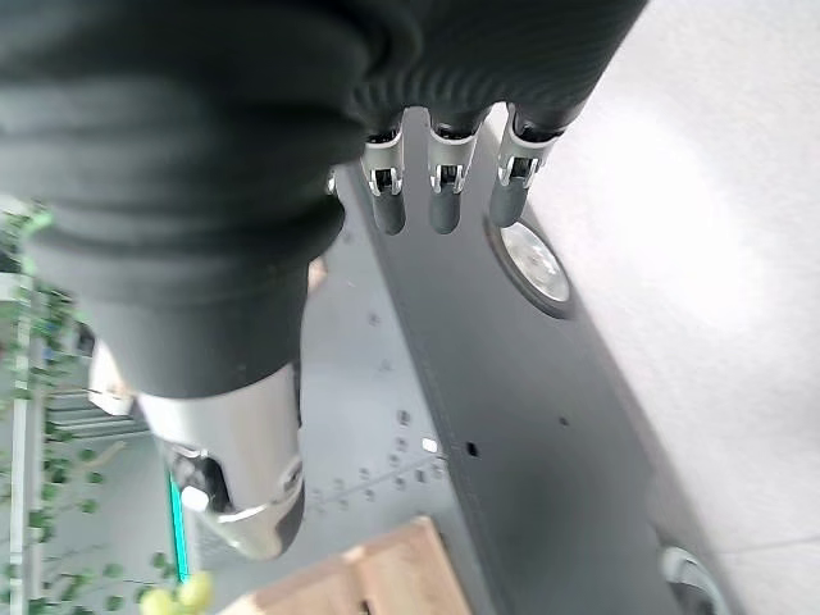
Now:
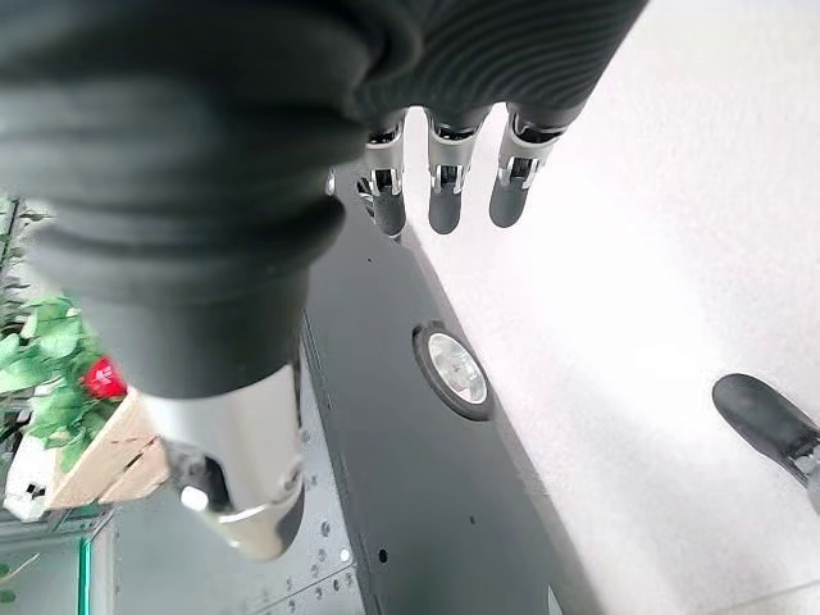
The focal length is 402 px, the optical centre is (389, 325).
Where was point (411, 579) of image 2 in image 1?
[505, 476]
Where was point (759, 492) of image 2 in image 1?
out of view
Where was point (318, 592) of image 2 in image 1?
[400, 483]
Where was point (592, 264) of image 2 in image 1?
[719, 122]
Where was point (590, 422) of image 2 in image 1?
[700, 318]
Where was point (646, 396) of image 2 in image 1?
[781, 284]
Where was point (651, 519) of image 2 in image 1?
[772, 426]
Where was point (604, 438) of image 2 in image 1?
[718, 337]
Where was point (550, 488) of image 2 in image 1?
[641, 394]
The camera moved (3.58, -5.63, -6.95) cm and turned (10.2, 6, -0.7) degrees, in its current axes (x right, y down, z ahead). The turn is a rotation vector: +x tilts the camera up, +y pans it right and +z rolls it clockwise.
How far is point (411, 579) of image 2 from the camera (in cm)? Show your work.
In image 1: (505, 476)
Lens distortion: small
With the camera's turn undone = (505, 476) rotated by (-10.2, -6, 0.7) degrees = (466, 561)
Disparity in x = 466 − 411 = 55 px
Pixels from centre = 466 − 389 = 77 px
Depth = (focal length × move right − pixels from centre × move ahead) / disparity = (402 × 3.58 − 77 × (-6.95)) / 55 = (1439.16 − (-535.15)) / 55 = 1974.31 / 55 = 35.9 cm
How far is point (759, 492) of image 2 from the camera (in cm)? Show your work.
In image 1: out of view, so can't triangulate
Depth by eye ≈ 48.3 cm
